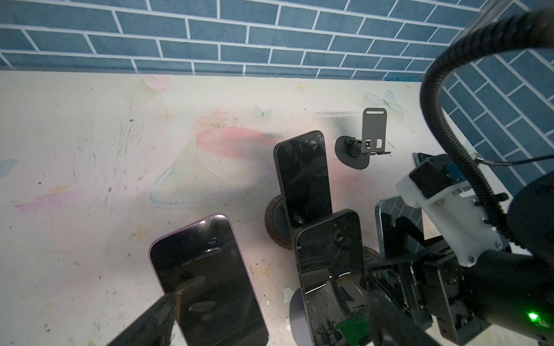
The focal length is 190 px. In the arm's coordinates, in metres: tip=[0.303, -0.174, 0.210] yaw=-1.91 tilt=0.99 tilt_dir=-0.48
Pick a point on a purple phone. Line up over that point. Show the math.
Purple phone: pixel (207, 275)
Where the gripper would land: (242, 304)
Gap right in the picture ≈ -0.035 m
Gap up in the picture ≈ 0.022 m
Picture right, in the arm's axes = (cos(yaw), sin(yaw)) = (cos(-1.91), sin(-1.91)) = (-0.333, -0.943)
Picture up, in the arm's axes = (-sin(yaw), cos(yaw)) = (0.943, -0.333)
Move = gap right * picture right + gap up * picture up = -0.035 * (-0.333, -0.943) + 0.022 * (0.943, -0.333) = (0.032, 0.026) m
Goal = tip + move = (0.303, -0.174) + (0.032, 0.026) = (0.335, -0.148) m
Length of the move = sqrt(0.032^2 + 0.026^2) = 0.041 m
Lined up already (within 0.02 m)? 0.041 >= 0.02, so no
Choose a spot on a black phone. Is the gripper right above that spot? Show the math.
Black phone: pixel (329, 263)
Where the gripper would land: (242, 304)
Gap right in the picture ≈ 0.075 m
Gap up in the picture ≈ 0.030 m
Picture right, in the arm's axes = (cos(yaw), sin(yaw)) = (cos(-1.91), sin(-1.91)) = (-0.333, -0.943)
Picture up, in the arm's axes = (-sin(yaw), cos(yaw)) = (0.943, -0.333)
Move = gap right * picture right + gap up * picture up = 0.075 * (-0.333, -0.943) + 0.030 * (0.943, -0.333) = (0.003, -0.081) m
Goal = tip + move = (0.303, -0.174) + (0.003, -0.081) = (0.306, -0.255) m
Length of the move = sqrt(0.003^2 + (-0.081)^2) = 0.081 m
Lined up (within 0.02 m)? 0.081 >= 0.02, so no
